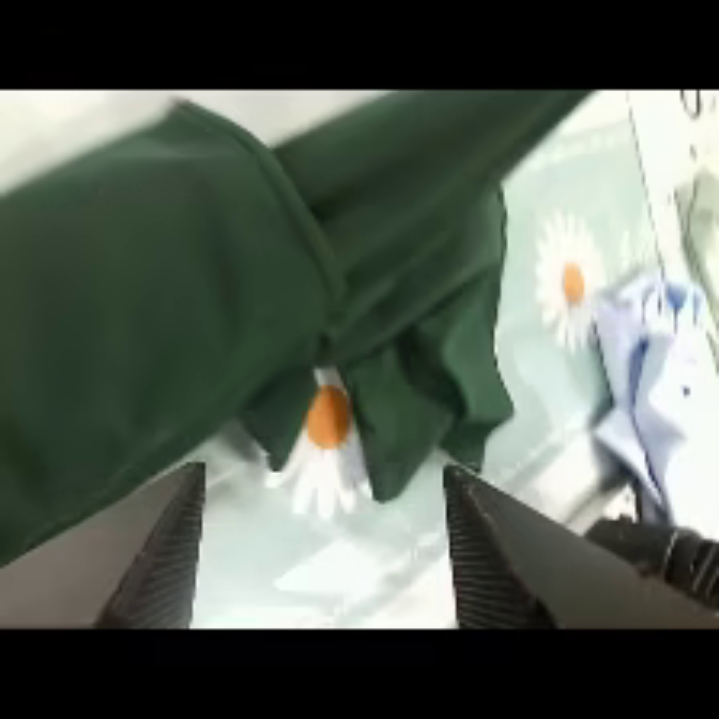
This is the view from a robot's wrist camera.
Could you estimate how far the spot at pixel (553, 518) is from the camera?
624 millimetres

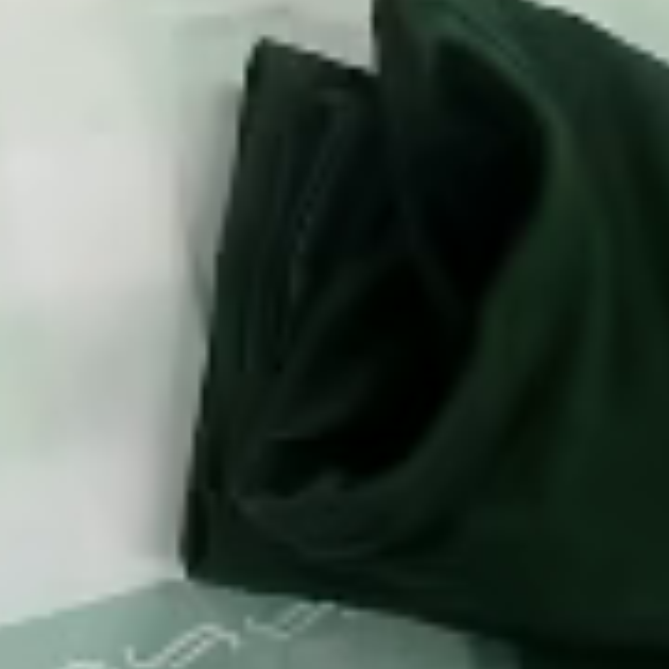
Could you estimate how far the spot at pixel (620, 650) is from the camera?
497 millimetres

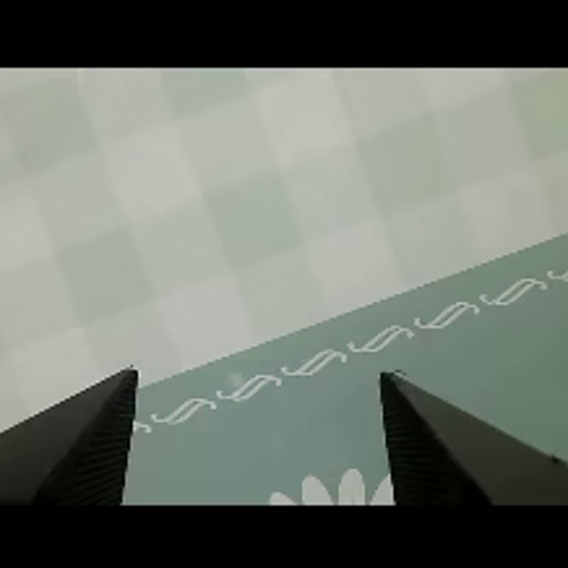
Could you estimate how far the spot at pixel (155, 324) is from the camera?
300 millimetres

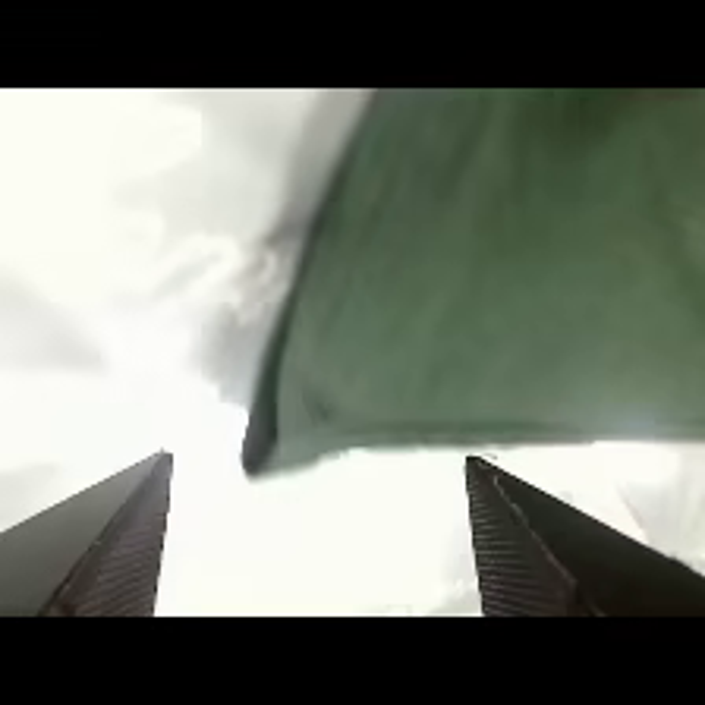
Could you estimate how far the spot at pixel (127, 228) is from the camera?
155 millimetres

